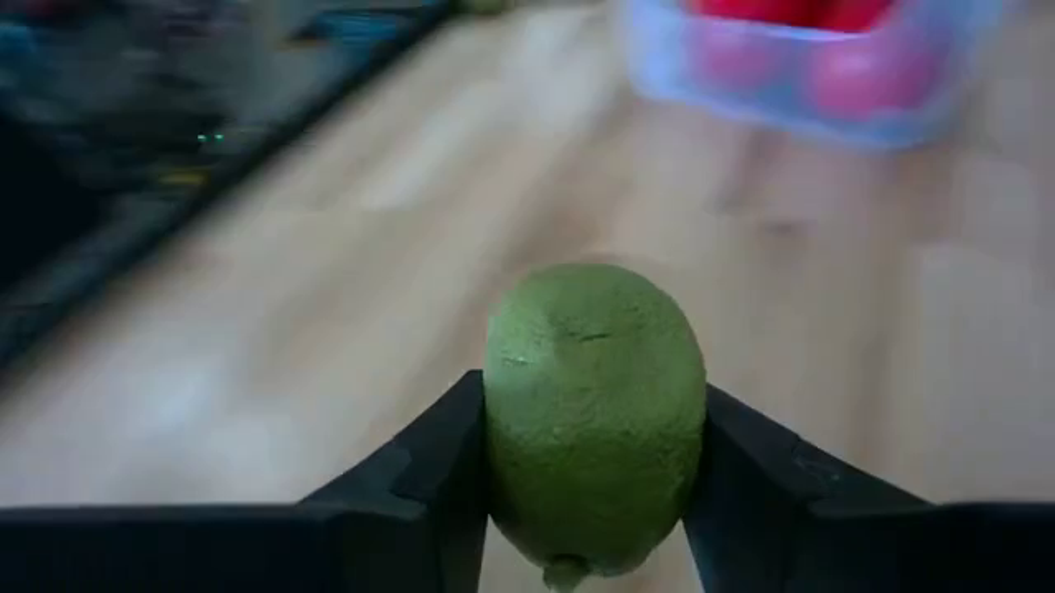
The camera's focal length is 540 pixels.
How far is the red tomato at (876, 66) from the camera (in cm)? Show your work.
Physical span ≈ 3.6 cm
Opposite edges: (872, 35), (883, 108)
Apparent span = √((883 - 872)² + (108 - 35)²) = 74 px
Depth = focal length · physical span / apparent span = 540 · 3.6 / 74 = 26.3 cm
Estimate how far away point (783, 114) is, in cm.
29.6
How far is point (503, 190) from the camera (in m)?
0.318
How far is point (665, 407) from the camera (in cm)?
8.2
